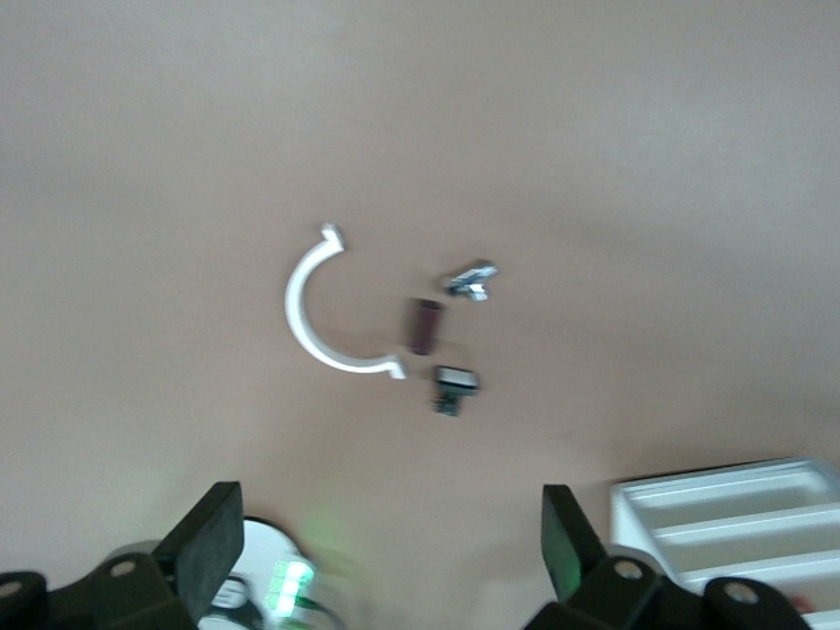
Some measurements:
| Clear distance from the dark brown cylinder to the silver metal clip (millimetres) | 17 |
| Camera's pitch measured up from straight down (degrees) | 22 |
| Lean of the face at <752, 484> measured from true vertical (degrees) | 89 |
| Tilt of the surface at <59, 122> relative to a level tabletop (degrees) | 0 |
